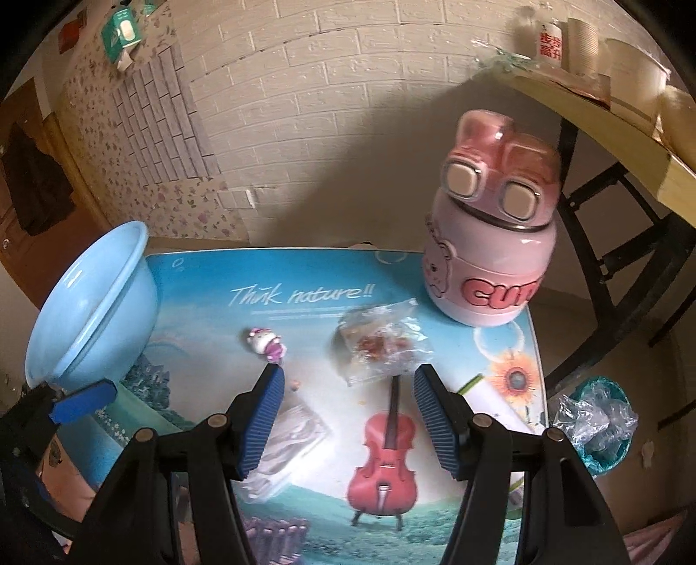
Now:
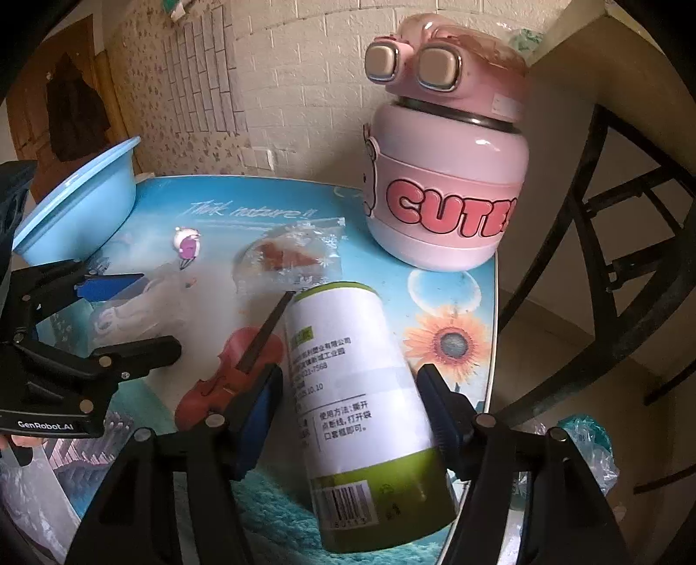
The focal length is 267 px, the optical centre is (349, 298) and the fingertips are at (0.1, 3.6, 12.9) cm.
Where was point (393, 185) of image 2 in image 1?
[469, 282]
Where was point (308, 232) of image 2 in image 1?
[395, 321]
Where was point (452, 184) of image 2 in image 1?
[514, 279]
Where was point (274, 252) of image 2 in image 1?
[377, 348]
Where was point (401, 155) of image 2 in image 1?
[479, 262]
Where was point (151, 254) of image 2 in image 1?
[219, 358]
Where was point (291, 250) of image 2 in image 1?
[391, 343]
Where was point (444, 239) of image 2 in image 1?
[502, 310]
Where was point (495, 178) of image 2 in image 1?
[539, 266]
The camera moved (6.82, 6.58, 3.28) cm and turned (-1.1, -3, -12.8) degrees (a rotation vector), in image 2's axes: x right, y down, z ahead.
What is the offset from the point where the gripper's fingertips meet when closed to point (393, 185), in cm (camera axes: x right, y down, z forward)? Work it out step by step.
Same point in image 1: (469, 282)
Lens distortion: too large to triangulate
Depth by eye ≈ 13.3 cm
Right of the camera ≈ 2.4 cm
Down from the camera ≈ -6.1 cm
From the fingertips = (right, down, depth) - fingertips = (2.4, -6.1, 13.3) - (0.1, 3.6, 12.9) = (2.3, -9.7, 0.4) cm
Between the fingers? no
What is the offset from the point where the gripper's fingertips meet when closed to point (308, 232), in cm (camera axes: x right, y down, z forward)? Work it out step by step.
Same point in image 1: (395, 321)
Lens distortion: small
With the camera's turn undone = (395, 321) rotated by (1.1, 3, 12.8) degrees = (404, 327)
Disparity in x = 404 - 308 = 96 px
Pixels from centre = 404 - 349 = 55 px
Depth = (focal length × move right - pixels from centre × move ahead) / disparity = (267 × 6.82 - 55 × 3.28) / 96 = (1820.94 - 180.4) / 96 = 1640.54 / 96 = 17.1 cm
Right of the camera ≈ -2.7 cm
Down from the camera ≈ -4.4 cm
From the fingertips = (right, down, depth) - fingertips = (-2.7, -4.4, 17.1) - (0.1, 3.6, 12.9) = (-2.8, -8.0, 4.2) cm
Between the fingers? no
